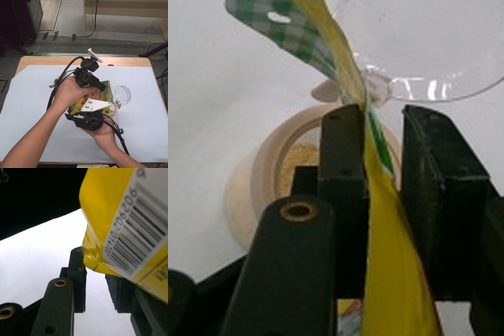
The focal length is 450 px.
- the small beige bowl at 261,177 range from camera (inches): 7.9
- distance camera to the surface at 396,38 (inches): 7.7
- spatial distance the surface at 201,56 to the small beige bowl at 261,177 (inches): 5.1
